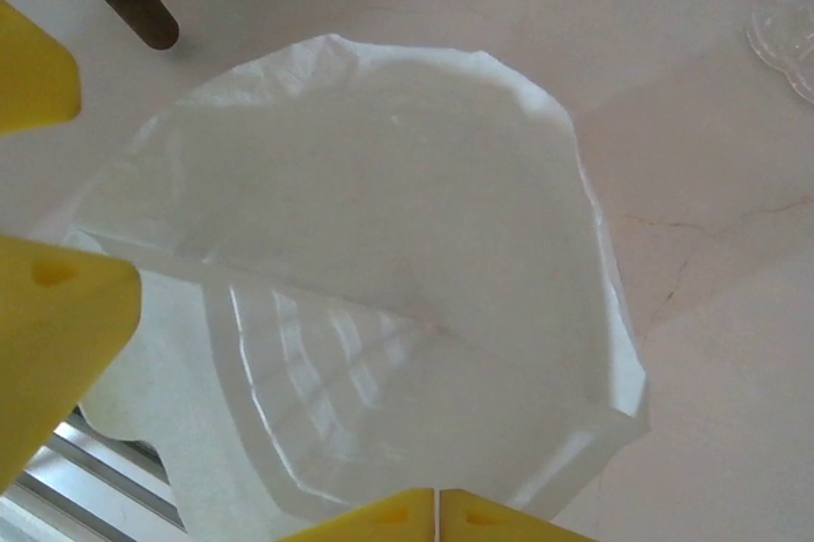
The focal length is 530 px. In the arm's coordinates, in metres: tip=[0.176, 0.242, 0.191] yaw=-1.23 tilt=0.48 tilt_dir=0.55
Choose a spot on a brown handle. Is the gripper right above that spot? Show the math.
Brown handle: at (152, 20)
Spot straight below the gripper: (465, 422)
Error right in the image ≈ -0.153 m
Error up in the image ≈ 0.179 m
Image right, in the arm's axes = (cos(yaw), sin(yaw)) = (cos(-1.23), sin(-1.23)) = (0.334, -0.942)
Image up, in the arm's axes = (-sin(yaw), cos(yaw)) = (0.942, 0.334)
Move = error right × image right + error up × image up = -0.153 × (0.334, -0.942) + 0.179 × (0.942, 0.334) = (0.118, 0.204) m
Goal = tip + move = (0.176, 0.242) + (0.118, 0.204) = (0.294, 0.446) m
Length of the move = √(0.118² + 0.204²) = 0.236 m
Lined up (within 0.02 m)? 0.236 ≥ 0.02, so no
